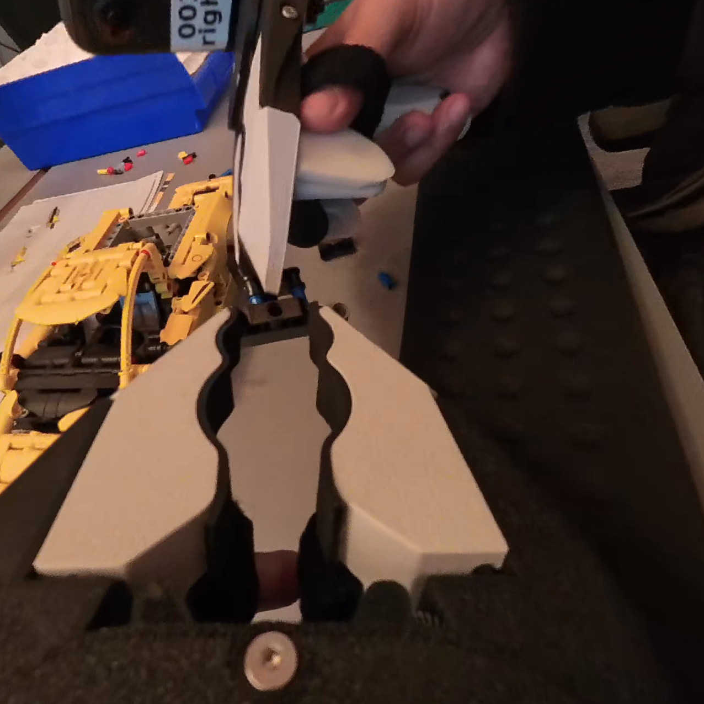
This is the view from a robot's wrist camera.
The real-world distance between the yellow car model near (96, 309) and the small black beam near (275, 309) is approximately 12 cm.
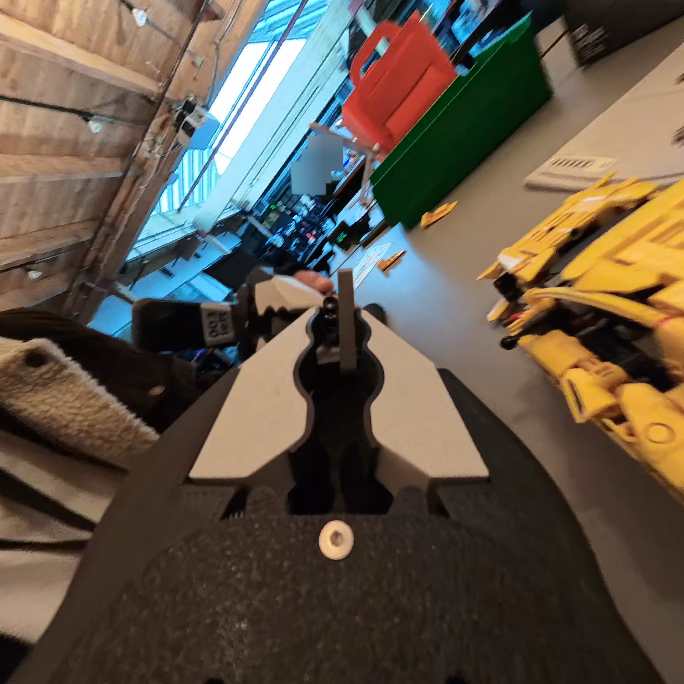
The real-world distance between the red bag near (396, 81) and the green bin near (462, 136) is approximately 60 cm.
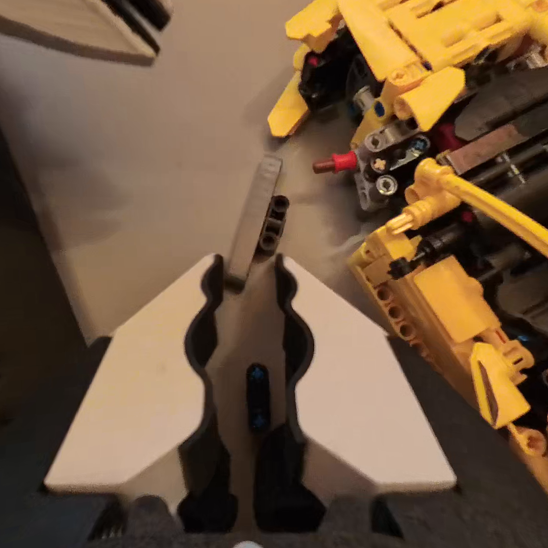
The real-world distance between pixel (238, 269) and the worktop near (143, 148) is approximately 7 cm.
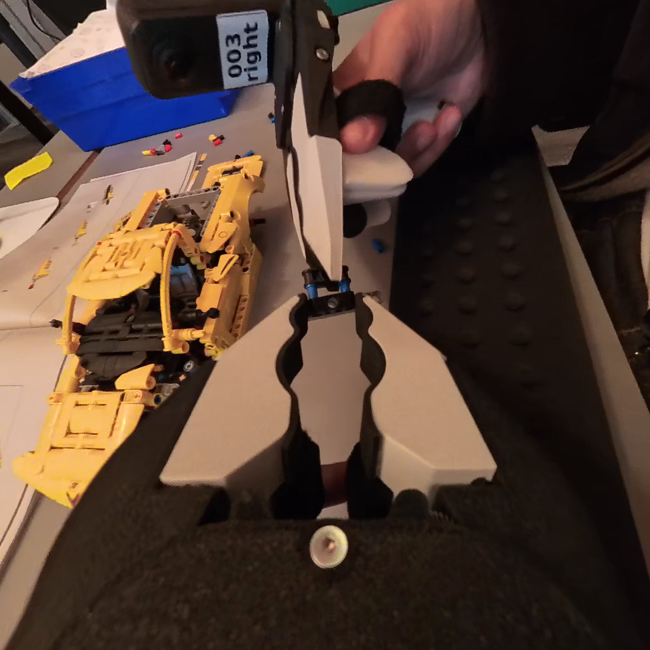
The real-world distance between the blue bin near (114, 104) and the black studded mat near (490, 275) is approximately 56 cm.
